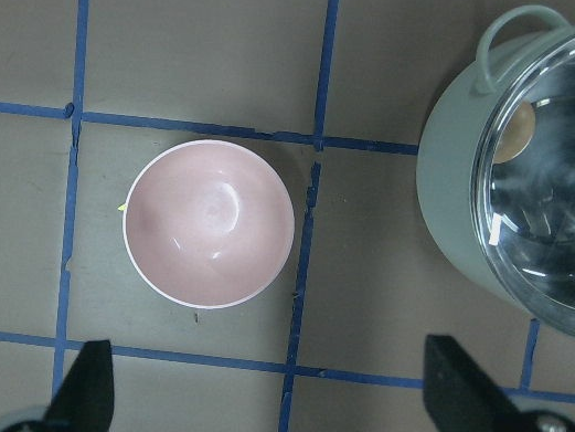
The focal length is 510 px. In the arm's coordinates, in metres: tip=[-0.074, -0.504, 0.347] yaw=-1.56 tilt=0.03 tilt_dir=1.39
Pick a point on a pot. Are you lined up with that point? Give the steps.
Pot: pixel (447, 189)
Where the gripper would land: (249, 194)
Error right in the image: about 0.160 m
Error up in the image: about 0.012 m
Image right, in the arm's axes = (cos(yaw), sin(yaw)) = (cos(-1.56), sin(-1.56)) = (0.011, -1.000)
Image up, in the arm's axes = (-sin(yaw), cos(yaw)) = (1.000, 0.011)
Move = error right * image right + error up * image up = 0.160 * (0.011, -1.000) + 0.012 * (1.000, 0.011) = (0.014, -0.160) m
New position = tip + move = (-0.074, -0.504) + (0.014, -0.160) = (-0.060, -0.664) m
Distance to move = sqrt(0.014^2 + (-0.160)^2) = 0.161 m
Lined up (within 0.02 m)? 0.161 >= 0.02, so no
